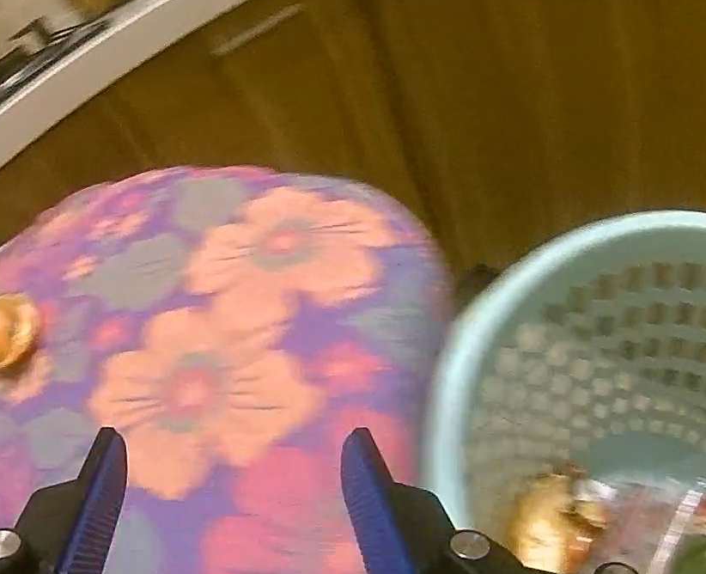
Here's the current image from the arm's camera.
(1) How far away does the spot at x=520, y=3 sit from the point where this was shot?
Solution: 23.3in
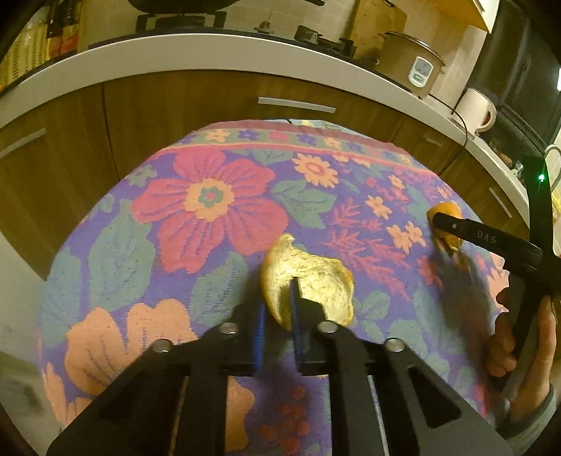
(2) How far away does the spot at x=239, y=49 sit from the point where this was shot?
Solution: 8.3in
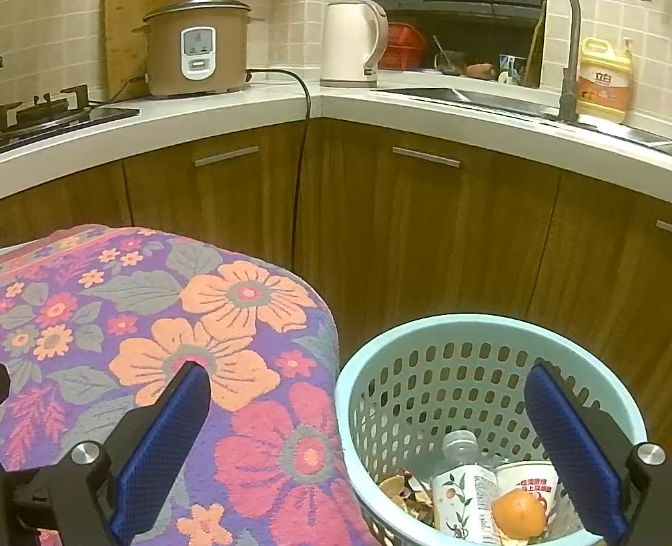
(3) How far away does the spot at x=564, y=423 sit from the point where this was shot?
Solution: 3.2in
